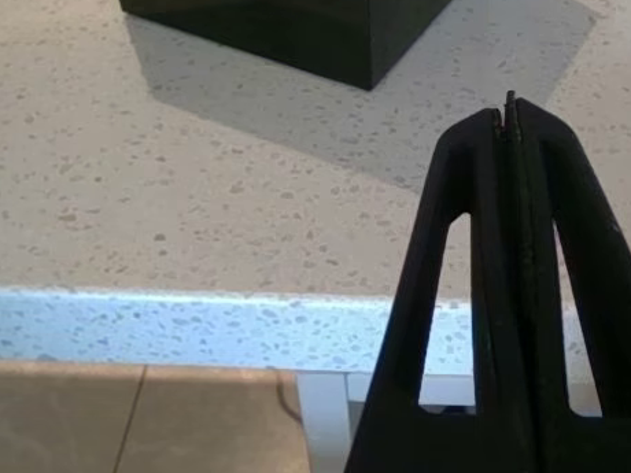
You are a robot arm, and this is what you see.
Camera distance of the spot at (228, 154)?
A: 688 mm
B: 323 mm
B: 323 mm
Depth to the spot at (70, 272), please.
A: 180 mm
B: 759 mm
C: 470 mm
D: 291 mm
D: 291 mm
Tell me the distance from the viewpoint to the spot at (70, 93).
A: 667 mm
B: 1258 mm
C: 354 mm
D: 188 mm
C: 354 mm
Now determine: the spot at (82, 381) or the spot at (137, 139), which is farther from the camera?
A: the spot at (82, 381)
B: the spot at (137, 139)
A: the spot at (82, 381)
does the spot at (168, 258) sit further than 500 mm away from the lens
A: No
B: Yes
A: No
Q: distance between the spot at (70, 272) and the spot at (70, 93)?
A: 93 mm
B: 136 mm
A: 93 mm
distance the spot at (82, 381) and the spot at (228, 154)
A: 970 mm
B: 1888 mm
A: 970 mm
